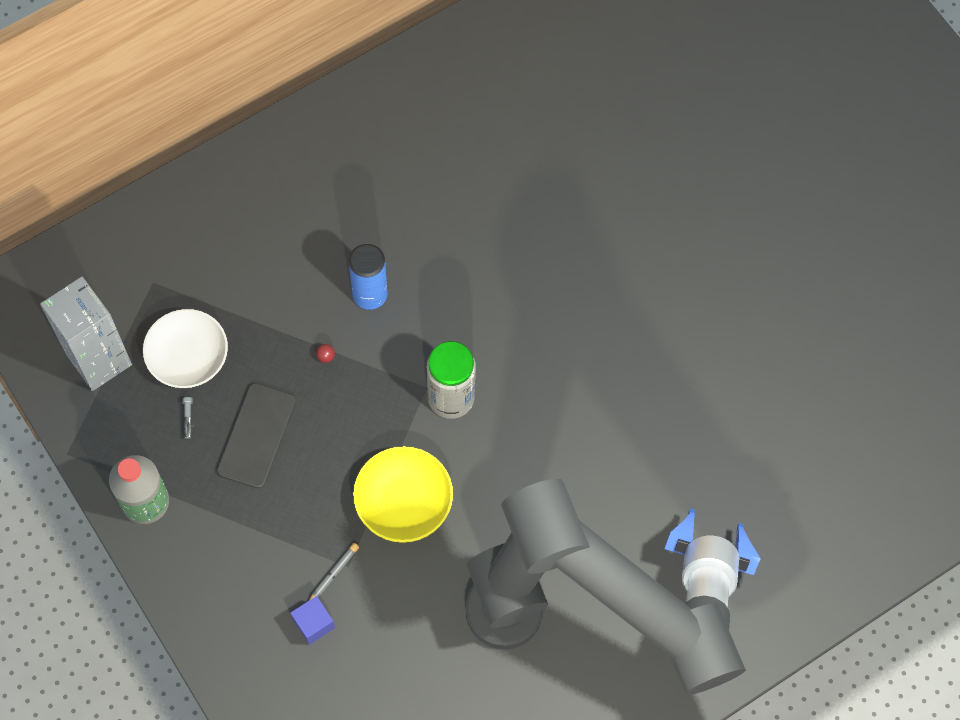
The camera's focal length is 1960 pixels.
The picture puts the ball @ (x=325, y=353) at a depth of 10 feet.
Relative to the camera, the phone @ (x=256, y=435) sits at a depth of 9 feet.
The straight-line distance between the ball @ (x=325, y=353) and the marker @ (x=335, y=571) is 1 foot.
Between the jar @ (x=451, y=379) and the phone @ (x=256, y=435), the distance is 1 foot.
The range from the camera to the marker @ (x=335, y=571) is 9 feet.
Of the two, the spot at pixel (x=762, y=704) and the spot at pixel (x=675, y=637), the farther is the spot at pixel (x=762, y=704).
